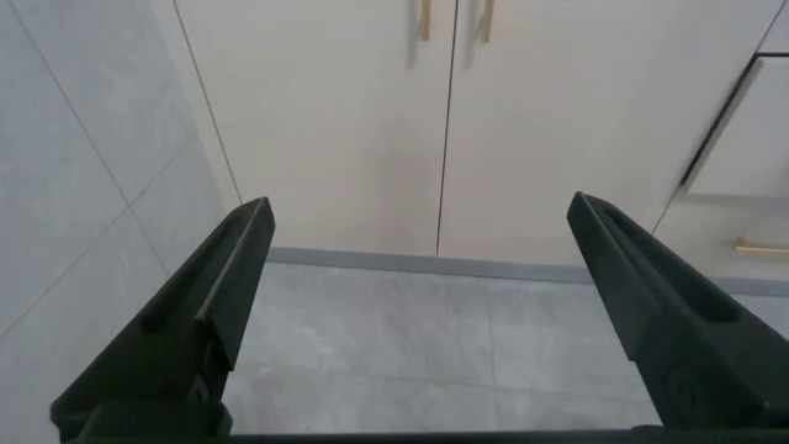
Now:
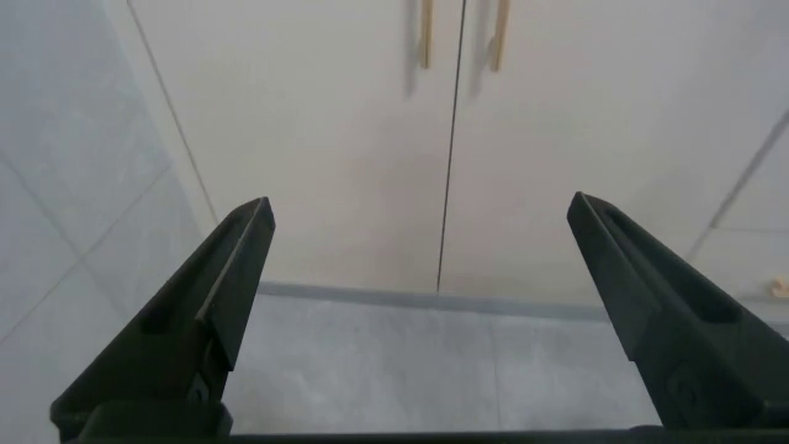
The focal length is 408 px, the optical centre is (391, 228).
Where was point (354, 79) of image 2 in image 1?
[363, 52]
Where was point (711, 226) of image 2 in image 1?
[681, 186]
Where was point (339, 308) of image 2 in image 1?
[346, 274]
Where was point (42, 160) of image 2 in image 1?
[100, 116]
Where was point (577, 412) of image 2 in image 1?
[564, 362]
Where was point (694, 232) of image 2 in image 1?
[666, 192]
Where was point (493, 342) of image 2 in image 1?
[488, 303]
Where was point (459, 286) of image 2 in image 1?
[456, 249]
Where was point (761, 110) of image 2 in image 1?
[716, 77]
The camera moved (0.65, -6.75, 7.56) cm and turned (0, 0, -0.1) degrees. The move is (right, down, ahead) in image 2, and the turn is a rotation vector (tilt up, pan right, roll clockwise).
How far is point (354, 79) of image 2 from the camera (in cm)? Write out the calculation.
Match in image 1: (363, 52)
Lens distortion: small
Without the rotation = (363, 52) rotated by (0, 0, 0.1) degrees = (363, 52)
Parallax in y = 52 − 79 = -27 px
Pixels from centre = 52 − 228 = -176 px
Depth = (focal length × move down − pixels from centre × move ahead) / parallax = (408 × (-6.75) − (-176) × 7.56) / (-27) = (-2754 − (-1330.56)) / (-27) = -1423.44 / (-27) = 52.7 cm
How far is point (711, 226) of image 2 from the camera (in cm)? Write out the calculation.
Match in image 1: (681, 186)
Lens distortion: small
Without the rotation = (681, 186) rotated by (0, 0, 0.1) degrees = (681, 187)
Parallax in y = 187 − 226 = -39 px
Pixels from centre = 187 − 228 = -41 px
Depth = (focal length × move down − pixels from centre × move ahead) / parallax = (408 × (-6.75) − (-41) × 7.56) / (-39) = (-2754 − (-309.96)) / (-39) = -2444.04 / (-39) = 62.7 cm
